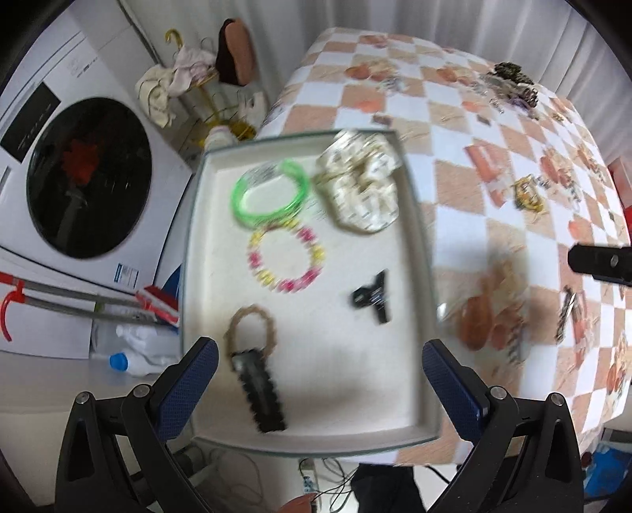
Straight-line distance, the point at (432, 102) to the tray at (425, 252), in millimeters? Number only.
267

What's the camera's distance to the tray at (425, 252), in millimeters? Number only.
186

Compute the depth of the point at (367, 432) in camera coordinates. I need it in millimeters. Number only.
177

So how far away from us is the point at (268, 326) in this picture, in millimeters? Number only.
206

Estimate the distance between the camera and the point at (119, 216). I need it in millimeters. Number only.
583

